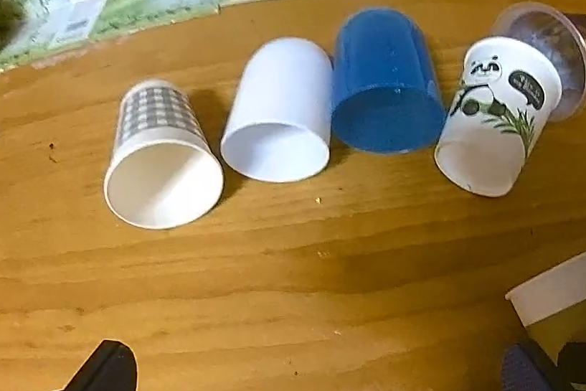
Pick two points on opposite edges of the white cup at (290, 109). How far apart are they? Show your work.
Actual size: about 5.9 cm
Opposite edges: (233, 107), (329, 112)
Size in pixels = sqrt((329 - 233)^2 + (112 - 107)^2) = 96 px
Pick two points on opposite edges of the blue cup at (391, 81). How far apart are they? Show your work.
Actual size: about 6.5 cm
Opposite edges: (333, 81), (436, 81)
Size in pixels = 436 - 333 = 103 px
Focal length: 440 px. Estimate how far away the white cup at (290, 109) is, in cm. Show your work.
Distance from the camera = focal length * actual size / size in pixels = 440 * 5.9 / 96 = 27.0 cm
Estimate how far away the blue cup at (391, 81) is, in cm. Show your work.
Distance from the camera = focal length * actual size / size in pixels = 440 * 6.5 / 103 = 27.8 cm
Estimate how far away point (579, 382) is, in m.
0.16
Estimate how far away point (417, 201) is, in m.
0.28
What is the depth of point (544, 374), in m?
0.09
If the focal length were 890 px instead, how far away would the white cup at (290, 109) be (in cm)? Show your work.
Distance from the camera = focal length * actual size / size in pixels = 890 * 5.9 / 96 = 54.7 cm
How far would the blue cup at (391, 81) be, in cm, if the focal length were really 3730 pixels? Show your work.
Distance from the camera = focal length * actual size / size in pixels = 3730 * 6.5 / 103 = 235.4 cm
